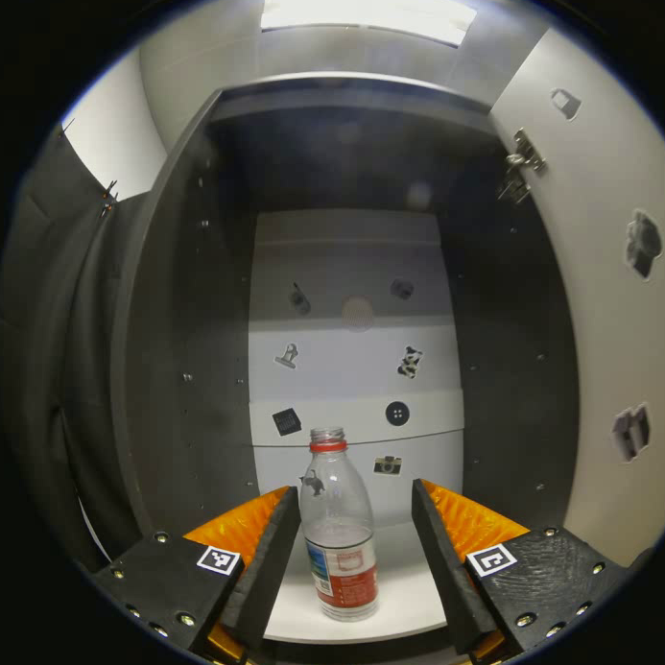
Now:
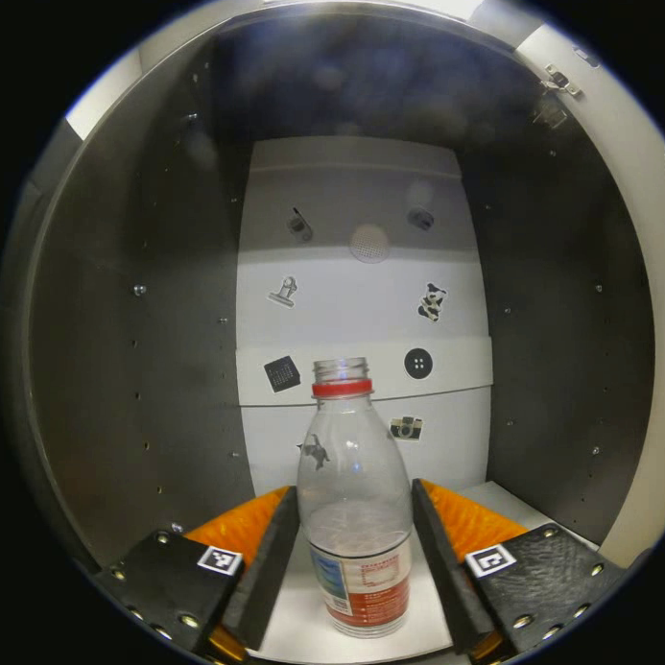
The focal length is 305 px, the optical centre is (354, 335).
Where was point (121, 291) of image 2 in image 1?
[176, 380]
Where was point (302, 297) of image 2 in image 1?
[302, 361]
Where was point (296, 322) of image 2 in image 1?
[297, 381]
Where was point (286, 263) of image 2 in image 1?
[288, 332]
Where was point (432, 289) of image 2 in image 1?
[410, 351]
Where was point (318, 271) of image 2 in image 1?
[315, 338]
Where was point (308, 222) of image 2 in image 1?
[306, 296]
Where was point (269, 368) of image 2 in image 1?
[276, 417]
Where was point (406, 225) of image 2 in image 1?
[389, 296]
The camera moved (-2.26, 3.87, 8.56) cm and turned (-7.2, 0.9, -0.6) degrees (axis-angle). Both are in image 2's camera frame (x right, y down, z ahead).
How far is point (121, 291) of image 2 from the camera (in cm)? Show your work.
Same point in image 1: (176, 380)
Lens distortion: too large to triangulate
Estimated depth ≈ 12.7 cm
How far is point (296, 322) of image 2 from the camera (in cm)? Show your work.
Same point in image 1: (297, 381)
Lens distortion: too large to triangulate
Estimated depth ≈ 36.1 cm
